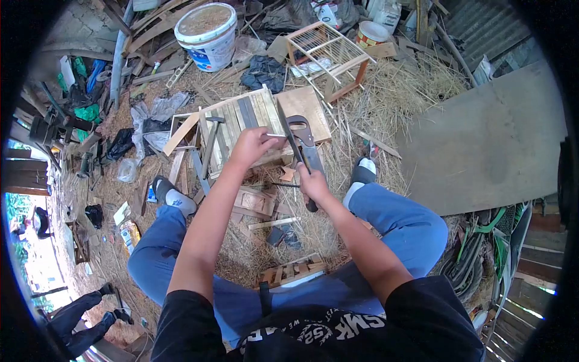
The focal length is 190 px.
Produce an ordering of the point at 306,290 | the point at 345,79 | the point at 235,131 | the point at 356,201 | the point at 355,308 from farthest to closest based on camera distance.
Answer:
the point at 345,79
the point at 356,201
the point at 235,131
the point at 306,290
the point at 355,308

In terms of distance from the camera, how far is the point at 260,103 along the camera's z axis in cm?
61.2

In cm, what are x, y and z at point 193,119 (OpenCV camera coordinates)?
(-46.2, -30.8, 76.2)

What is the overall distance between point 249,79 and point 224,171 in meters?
0.62

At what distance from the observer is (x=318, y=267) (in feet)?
1.91

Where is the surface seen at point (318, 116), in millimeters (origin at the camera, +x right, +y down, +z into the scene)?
(126, -299, 782)

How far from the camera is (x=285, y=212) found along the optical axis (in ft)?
2.62

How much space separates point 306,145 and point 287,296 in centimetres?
57.6

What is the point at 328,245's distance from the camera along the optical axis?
2.614 ft

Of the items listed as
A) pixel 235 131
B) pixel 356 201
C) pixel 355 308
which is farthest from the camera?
pixel 356 201

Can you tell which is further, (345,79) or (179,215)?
(345,79)

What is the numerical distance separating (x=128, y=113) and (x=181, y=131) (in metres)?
0.55

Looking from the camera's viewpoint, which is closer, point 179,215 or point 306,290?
point 306,290

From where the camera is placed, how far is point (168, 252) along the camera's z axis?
395 millimetres

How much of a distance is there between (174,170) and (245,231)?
1.599 feet

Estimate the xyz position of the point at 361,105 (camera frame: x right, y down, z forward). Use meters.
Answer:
(0.361, -0.396, 0.831)

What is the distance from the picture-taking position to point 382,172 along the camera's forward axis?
82.5cm

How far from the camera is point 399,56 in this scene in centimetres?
78.7

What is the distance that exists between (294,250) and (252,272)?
8.95 inches

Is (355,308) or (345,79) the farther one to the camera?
(345,79)

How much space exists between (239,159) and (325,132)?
0.47 metres

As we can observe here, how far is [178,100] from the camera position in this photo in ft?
2.72

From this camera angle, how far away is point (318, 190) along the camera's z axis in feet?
1.58
